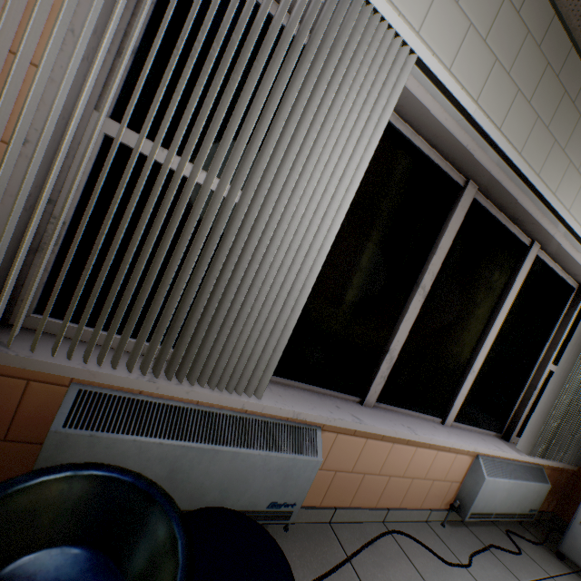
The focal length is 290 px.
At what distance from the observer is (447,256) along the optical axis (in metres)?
2.00

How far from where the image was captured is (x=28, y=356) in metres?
0.97

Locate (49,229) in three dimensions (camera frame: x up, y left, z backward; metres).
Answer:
(0.23, 0.89, -1.07)

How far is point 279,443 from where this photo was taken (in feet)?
4.74

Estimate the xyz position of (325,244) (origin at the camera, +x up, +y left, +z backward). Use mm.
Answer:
(201, -153, -1271)

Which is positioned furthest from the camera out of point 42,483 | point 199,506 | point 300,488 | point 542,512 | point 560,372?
point 542,512

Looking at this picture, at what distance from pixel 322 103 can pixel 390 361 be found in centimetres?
157

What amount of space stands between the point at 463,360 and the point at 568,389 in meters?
1.03

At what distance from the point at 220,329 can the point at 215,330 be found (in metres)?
0.05

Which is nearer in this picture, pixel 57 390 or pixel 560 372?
pixel 57 390

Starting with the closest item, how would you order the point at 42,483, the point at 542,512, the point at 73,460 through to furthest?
1. the point at 42,483
2. the point at 73,460
3. the point at 542,512

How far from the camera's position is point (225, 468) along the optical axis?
131cm

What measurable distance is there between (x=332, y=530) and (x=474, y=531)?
5.09 feet

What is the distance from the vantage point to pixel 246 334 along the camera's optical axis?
1.21 metres

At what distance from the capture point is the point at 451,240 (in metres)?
1.92

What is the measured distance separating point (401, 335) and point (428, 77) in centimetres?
142

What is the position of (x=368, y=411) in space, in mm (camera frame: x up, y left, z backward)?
(-788, -505, -1890)

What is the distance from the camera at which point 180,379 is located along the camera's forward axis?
1.15m

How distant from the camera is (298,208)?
119 cm

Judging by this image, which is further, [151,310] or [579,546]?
[579,546]

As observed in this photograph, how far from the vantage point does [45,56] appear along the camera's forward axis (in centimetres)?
79

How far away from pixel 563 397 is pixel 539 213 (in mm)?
1627

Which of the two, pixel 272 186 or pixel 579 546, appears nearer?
pixel 272 186
